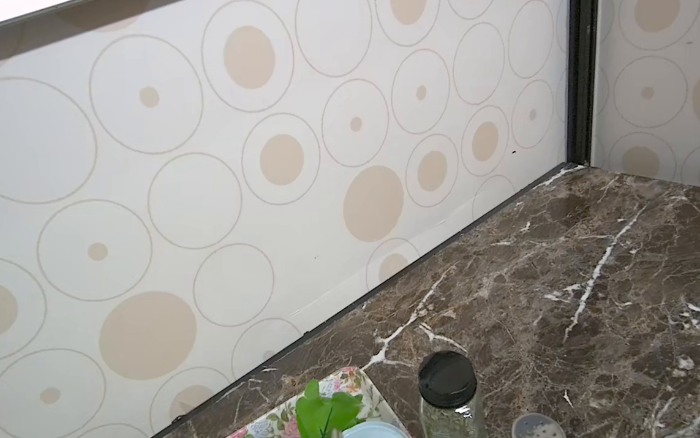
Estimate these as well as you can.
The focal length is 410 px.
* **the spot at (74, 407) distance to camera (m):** 0.436
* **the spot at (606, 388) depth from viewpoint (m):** 0.376
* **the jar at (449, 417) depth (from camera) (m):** 0.297
